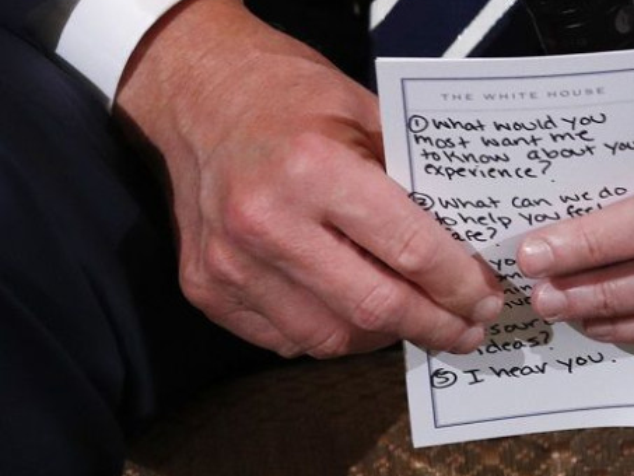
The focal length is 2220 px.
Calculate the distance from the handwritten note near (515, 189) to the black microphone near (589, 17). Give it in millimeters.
69 millimeters
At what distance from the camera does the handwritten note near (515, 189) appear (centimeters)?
81.8 centimeters
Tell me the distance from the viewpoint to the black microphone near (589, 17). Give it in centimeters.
80.4 centimeters
